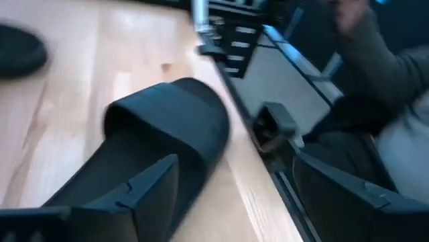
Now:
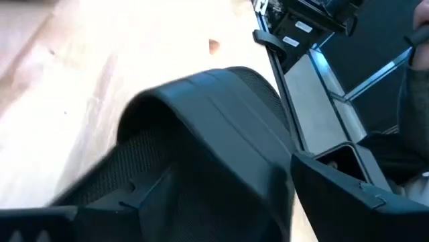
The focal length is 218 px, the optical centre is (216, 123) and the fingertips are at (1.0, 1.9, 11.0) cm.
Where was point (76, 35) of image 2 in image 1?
[67, 88]
